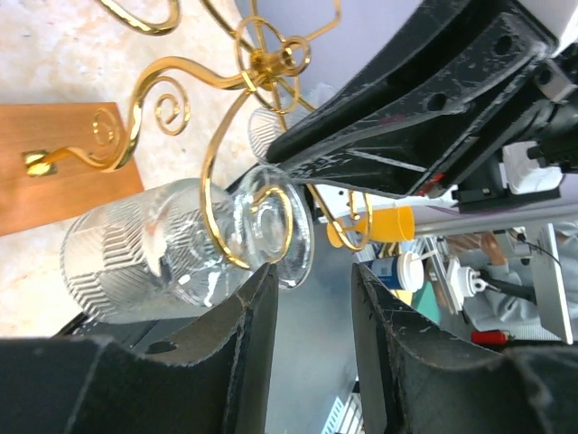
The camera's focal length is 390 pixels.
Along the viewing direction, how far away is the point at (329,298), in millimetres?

~816mm

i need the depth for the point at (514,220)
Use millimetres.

~740mm

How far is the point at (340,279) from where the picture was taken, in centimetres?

~86.3cm

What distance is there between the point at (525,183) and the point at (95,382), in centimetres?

~50.6cm

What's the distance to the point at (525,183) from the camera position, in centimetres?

~44.1cm

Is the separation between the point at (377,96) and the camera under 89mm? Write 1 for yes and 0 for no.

0

